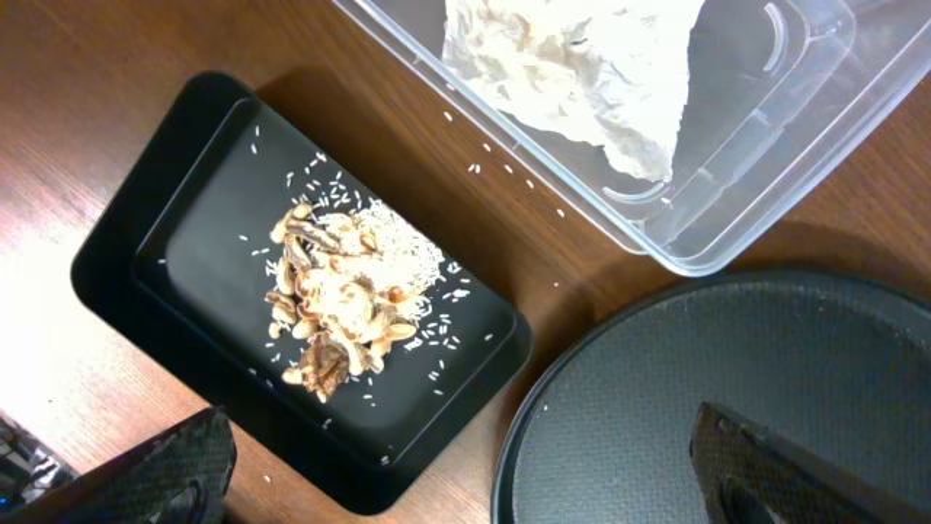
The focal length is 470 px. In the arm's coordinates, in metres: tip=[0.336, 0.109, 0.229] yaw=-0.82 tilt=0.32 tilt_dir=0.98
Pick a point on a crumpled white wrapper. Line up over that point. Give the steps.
Crumpled white wrapper: at (584, 73)
Spot straight below the gripper: (490, 260)
Gap right in the picture ≈ 0.052 m
Gap up in the picture ≈ 0.116 m
Picture right, in the arm's axes = (cos(yaw), sin(yaw)) = (cos(-0.82), sin(-0.82)) = (0.682, -0.731)
Picture up, in the arm's axes = (-sin(yaw), cos(yaw)) = (0.731, 0.682)
Move = gap right · picture right + gap up · picture up = 0.052 · (0.682, -0.731) + 0.116 · (0.731, 0.682) = (0.120, 0.041) m
Target = tip + move = (0.336, 0.109) + (0.120, 0.041) = (0.456, 0.150) m
Distance to move = √(0.120² + 0.041²) = 0.127 m
Lined up to begin with (within 0.02 m)? 0.127 ≥ 0.02, so no
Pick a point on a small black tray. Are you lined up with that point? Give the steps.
Small black tray: at (173, 219)
Spot straight below the gripper: (490, 260)
Gap right in the picture ≈ -0.230 m
Gap up in the picture ≈ 0.025 m
Picture right, in the arm's axes = (cos(yaw), sin(yaw)) = (cos(-0.82), sin(-0.82)) = (0.682, -0.731)
Picture up, in the arm's axes = (-sin(yaw), cos(yaw)) = (0.731, 0.682)
Move = gap right · picture right + gap up · picture up = -0.230 · (0.682, -0.731) + 0.025 · (0.731, 0.682) = (-0.139, 0.185) m
Target = tip + move = (0.336, 0.109) + (-0.139, 0.185) = (0.197, 0.294) m
Distance to move = √((-0.139)² + 0.185²) = 0.231 m
Lined up (within 0.02 m)? 0.231 ≥ 0.02, so no
